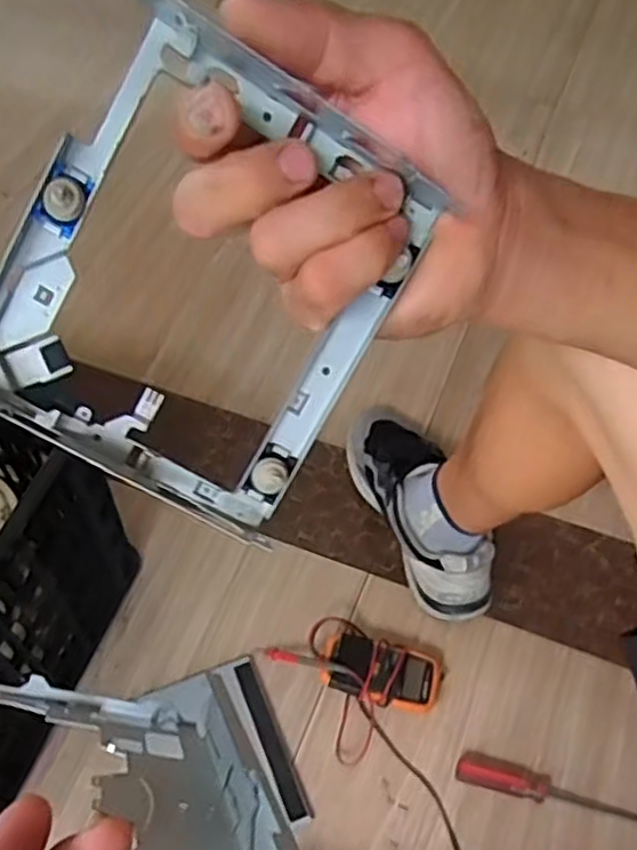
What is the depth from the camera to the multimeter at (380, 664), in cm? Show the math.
Edge pixels: (319, 651), (439, 692)
True span parallel to the image plane ~ 13.1 cm
Span in the image = sqrt((439 - 319)**2 + (692 - 651)**2) = 127 px
Focal length ~ 750 px
Depth = focal length * true span / span in the image = 750 * 13.1 / 127 = 77.4 cm
